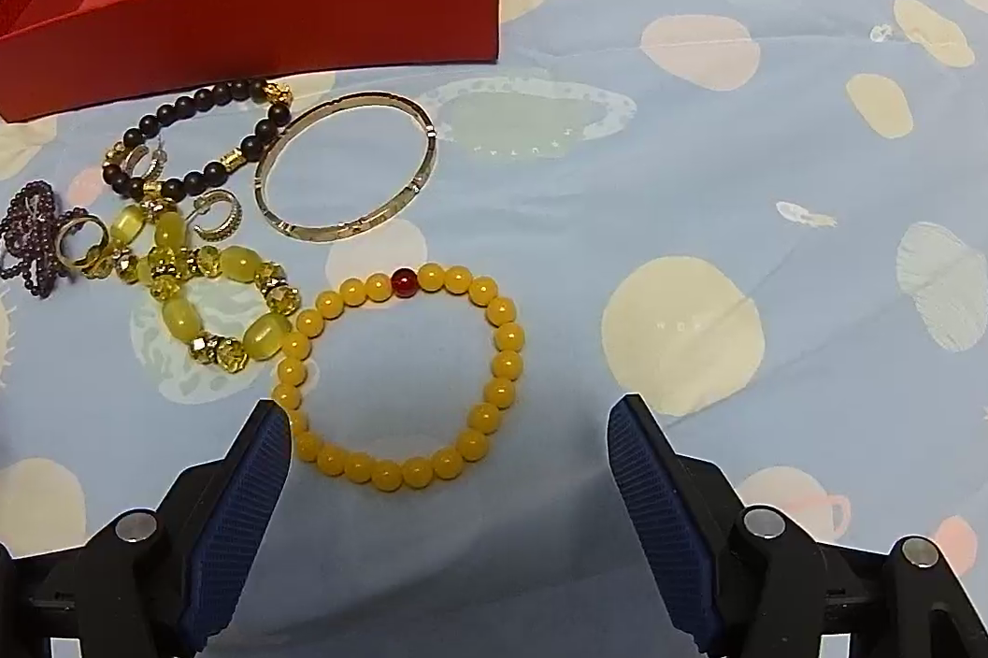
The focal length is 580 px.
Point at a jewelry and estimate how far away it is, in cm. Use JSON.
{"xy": [314, 115], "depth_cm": 19.5}
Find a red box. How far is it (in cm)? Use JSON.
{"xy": [132, 1], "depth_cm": 16.6}
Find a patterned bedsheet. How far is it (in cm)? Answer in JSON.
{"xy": [797, 161], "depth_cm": 16.8}
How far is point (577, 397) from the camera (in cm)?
14.1
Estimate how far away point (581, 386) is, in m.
0.142
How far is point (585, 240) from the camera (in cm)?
16.2
